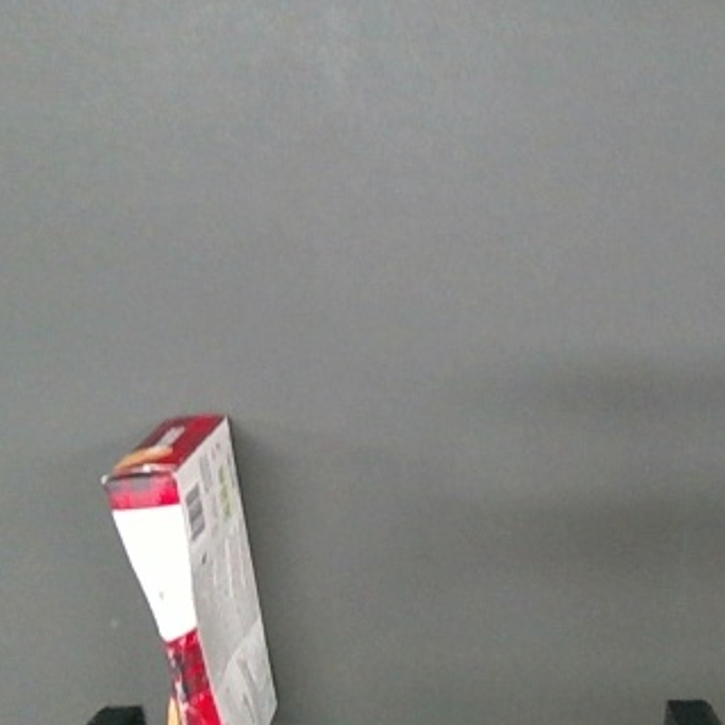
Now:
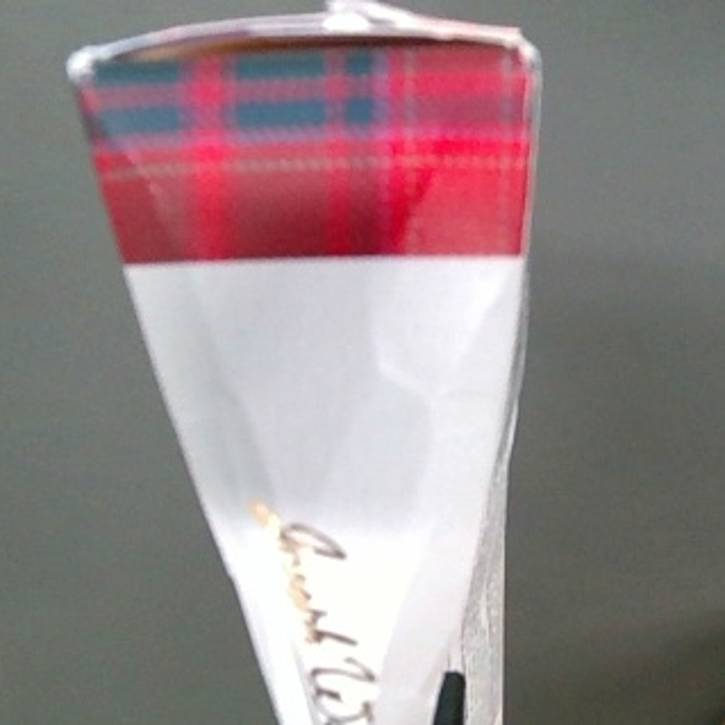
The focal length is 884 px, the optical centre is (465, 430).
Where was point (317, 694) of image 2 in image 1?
moved
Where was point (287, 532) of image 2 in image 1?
moved
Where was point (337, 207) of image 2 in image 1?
moved
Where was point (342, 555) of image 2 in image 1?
moved
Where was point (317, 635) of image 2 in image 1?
moved
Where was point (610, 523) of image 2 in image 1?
out of view
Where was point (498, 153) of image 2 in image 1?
moved
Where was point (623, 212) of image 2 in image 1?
out of view
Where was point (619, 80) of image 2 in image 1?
out of view
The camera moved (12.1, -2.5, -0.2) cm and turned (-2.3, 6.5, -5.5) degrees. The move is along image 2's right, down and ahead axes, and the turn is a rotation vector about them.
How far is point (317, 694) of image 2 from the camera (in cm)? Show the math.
Match in image 1: it moved, so can't triangulate
Estimated depth: about 9.1 cm
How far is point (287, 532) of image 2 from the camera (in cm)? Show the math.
Match in image 1: it moved, so can't triangulate
Estimated depth: about 8.7 cm
